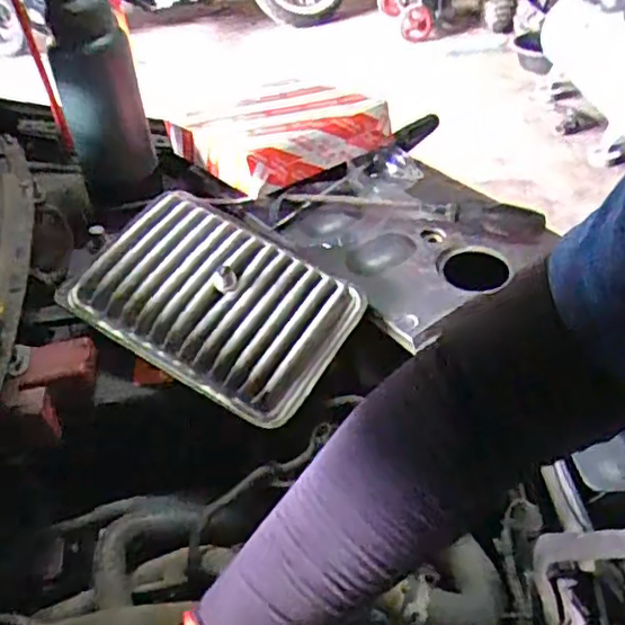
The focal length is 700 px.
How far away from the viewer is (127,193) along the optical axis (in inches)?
30.86

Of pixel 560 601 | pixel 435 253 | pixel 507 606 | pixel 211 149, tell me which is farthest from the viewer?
pixel 211 149

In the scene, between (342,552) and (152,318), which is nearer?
(342,552)

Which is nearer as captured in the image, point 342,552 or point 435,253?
point 342,552

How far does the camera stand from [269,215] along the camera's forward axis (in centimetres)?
73.9

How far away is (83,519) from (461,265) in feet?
1.39

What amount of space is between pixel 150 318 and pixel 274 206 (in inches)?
7.94

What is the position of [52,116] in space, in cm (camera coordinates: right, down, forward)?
(-32.6, -24.6, 87.0)

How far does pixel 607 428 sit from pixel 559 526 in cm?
24.2

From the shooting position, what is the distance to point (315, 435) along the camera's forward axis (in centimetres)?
62.2

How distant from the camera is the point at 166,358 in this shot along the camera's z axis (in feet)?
1.96

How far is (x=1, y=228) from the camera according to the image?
65.1 centimetres

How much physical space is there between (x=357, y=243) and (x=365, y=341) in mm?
117

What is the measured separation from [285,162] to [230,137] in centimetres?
8.9

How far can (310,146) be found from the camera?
0.73 metres

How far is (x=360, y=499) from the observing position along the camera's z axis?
386mm

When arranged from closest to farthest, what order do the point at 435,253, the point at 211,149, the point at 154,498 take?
the point at 154,498 → the point at 435,253 → the point at 211,149

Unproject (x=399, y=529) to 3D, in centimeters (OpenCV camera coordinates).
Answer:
(4.7, 11.8, 38.2)

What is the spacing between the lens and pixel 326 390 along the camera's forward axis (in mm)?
638

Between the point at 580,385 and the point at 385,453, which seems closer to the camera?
the point at 580,385

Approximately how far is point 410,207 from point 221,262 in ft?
0.72

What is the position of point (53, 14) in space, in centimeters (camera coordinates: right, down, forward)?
(-25.2, -29.1, 67.7)

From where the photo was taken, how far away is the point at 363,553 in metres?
0.39
